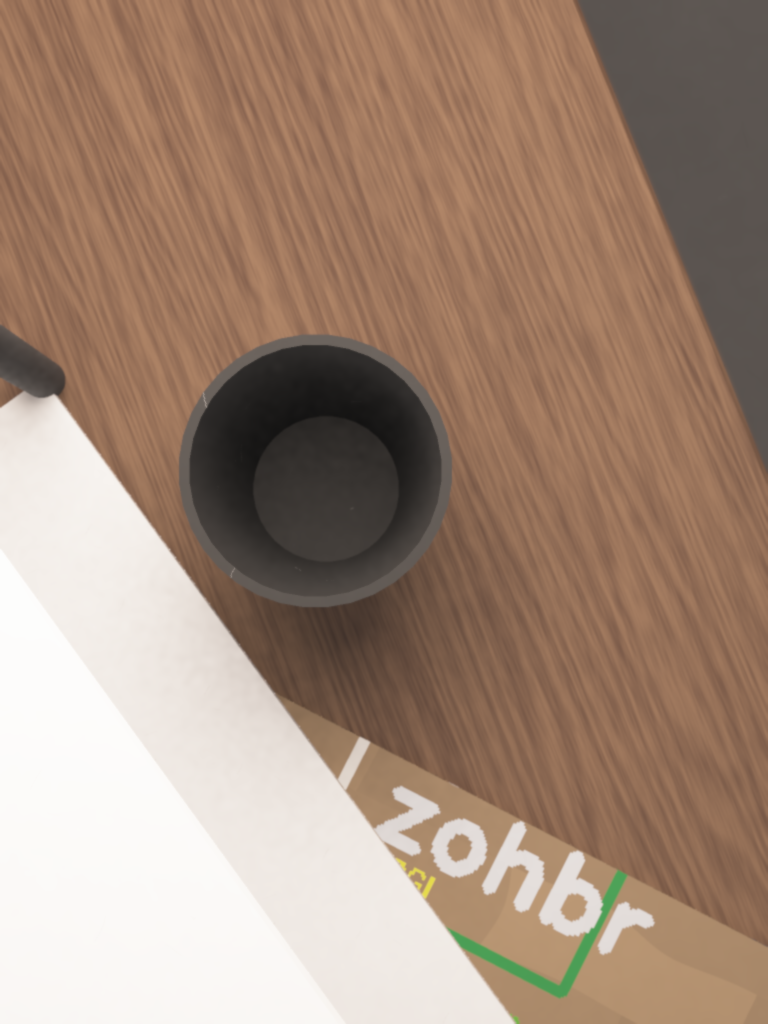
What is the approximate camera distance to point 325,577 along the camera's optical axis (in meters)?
0.580

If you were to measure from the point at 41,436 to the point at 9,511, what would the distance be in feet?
0.088

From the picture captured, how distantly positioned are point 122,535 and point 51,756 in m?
0.305

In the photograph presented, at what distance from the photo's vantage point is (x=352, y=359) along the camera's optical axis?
547 millimetres

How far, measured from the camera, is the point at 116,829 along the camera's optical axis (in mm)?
319

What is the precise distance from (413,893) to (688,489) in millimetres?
161

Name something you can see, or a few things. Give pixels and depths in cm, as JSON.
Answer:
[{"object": "cup", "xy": [315, 470], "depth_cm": 62.8}]

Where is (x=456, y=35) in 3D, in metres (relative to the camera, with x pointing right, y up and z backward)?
(0.024, 0.160, -0.639)

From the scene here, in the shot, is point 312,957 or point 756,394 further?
point 756,394

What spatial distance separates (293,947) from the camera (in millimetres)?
616

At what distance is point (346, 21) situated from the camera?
63.9cm

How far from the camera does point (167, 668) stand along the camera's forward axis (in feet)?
2.033

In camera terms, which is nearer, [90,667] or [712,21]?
[90,667]

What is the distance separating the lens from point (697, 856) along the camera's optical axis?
62.6 cm

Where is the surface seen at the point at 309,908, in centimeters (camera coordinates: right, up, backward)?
(-2.4, -12.9, -61.6)

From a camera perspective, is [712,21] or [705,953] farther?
[712,21]

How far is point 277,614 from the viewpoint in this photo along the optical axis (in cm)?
63.0

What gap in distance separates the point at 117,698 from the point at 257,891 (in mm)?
77
